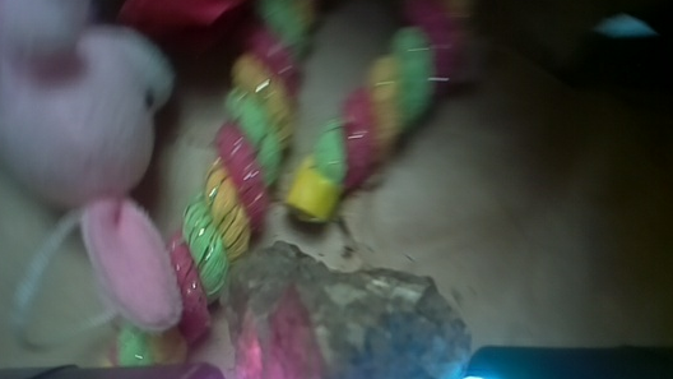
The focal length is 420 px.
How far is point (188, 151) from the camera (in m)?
0.115
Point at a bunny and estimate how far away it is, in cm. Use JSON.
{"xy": [64, 92], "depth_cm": 7.5}
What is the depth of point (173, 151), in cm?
11.5
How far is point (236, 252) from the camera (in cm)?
10.2
